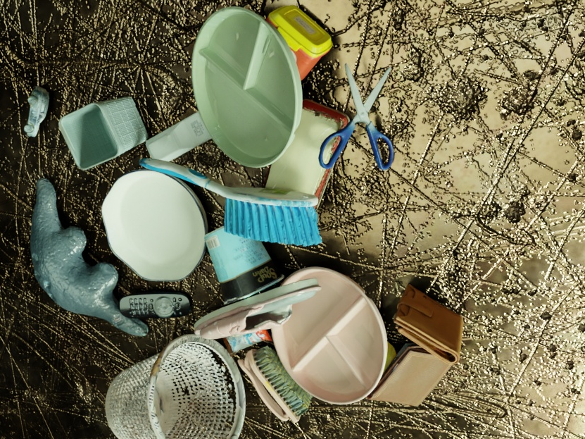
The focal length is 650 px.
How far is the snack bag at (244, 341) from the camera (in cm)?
116.1
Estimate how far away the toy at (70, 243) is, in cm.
122.6
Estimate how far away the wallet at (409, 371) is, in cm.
103.0
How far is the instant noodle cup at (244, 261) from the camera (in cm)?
106.8
